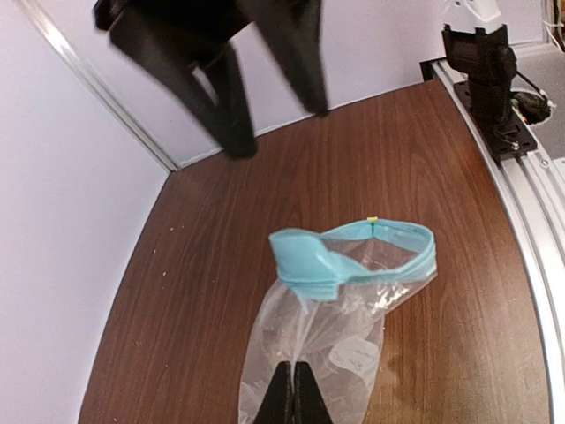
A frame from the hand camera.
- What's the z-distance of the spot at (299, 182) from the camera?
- 18.7 inches
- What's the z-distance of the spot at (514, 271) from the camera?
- 9.3 inches
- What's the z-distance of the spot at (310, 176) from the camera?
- 18.6 inches
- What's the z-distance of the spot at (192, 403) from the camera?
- 12.6 inches
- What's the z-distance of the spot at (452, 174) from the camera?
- 13.4 inches
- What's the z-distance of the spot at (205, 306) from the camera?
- 16.2 inches
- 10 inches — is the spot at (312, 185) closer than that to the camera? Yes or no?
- no
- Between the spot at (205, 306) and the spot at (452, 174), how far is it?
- 15.2 inches
